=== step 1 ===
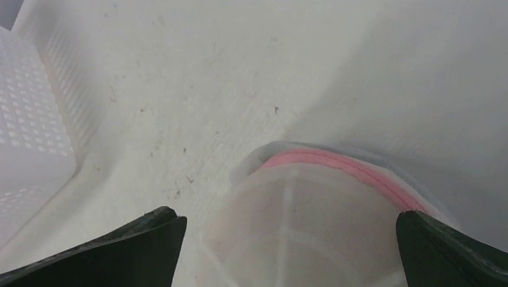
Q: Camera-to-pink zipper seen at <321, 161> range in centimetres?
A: Estimated at 16.3 cm.
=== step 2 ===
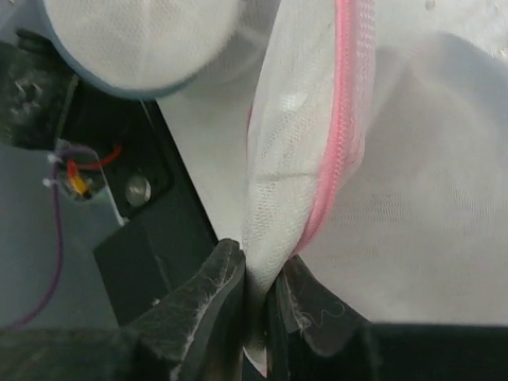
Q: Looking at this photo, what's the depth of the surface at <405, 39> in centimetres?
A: 33.1 cm or so.
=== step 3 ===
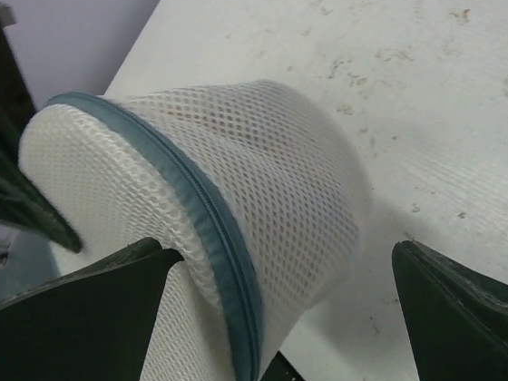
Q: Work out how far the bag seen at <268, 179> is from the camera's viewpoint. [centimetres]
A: Roughly 16.1 cm from the viewpoint.
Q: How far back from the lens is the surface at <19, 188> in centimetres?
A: Around 20.8 cm.
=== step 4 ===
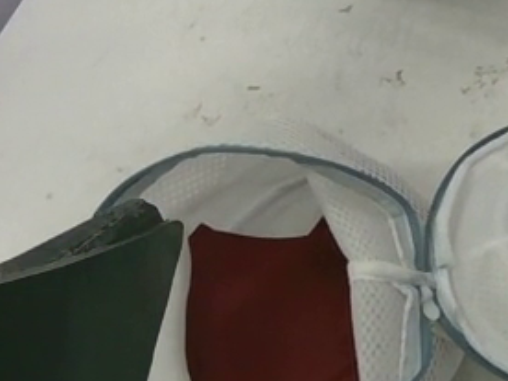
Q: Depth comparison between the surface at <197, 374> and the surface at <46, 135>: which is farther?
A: The surface at <46, 135> is farther.
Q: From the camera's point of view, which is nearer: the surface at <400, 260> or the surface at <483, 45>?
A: Looks like the surface at <400, 260>.
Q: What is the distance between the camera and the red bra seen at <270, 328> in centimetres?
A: Estimated at 41.5 cm.
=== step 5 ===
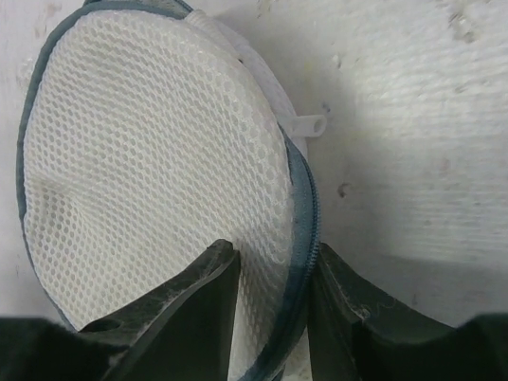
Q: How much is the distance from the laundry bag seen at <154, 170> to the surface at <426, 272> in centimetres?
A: roughly 10.7 cm
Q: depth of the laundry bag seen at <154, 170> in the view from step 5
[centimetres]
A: About 16.5 cm.
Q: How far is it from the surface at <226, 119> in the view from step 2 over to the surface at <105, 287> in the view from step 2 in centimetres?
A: I get 20.6 cm.
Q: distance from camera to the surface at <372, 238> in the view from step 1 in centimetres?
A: I'd estimate 14.2 cm.
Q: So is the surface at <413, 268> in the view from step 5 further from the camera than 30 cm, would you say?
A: No.
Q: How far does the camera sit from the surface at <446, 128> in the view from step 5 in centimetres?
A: Somewhere near 12.4 cm.
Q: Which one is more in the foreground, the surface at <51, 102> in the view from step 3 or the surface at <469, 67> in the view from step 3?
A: The closer one is the surface at <51, 102> in the view from step 3.
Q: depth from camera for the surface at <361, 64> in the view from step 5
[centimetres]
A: Roughly 14.0 cm.
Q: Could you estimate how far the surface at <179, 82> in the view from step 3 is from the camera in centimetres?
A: Approximately 58.9 cm.
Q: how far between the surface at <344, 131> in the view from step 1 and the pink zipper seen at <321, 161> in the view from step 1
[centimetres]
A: I'd say 12.6 cm.
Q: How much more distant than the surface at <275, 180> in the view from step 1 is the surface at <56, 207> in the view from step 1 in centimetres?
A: The surface at <56, 207> in the view from step 1 sits 31.1 cm further back.
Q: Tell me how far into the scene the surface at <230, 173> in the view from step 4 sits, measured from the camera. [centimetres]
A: Somewhere near 40.2 cm.
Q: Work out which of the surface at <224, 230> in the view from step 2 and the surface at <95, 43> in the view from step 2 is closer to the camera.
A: The surface at <95, 43> in the view from step 2 is nearer the lens.
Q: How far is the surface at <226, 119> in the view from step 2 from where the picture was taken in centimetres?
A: It's roughly 40.9 cm from the lens.
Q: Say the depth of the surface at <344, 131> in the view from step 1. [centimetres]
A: I'd estimate 28.1 cm.
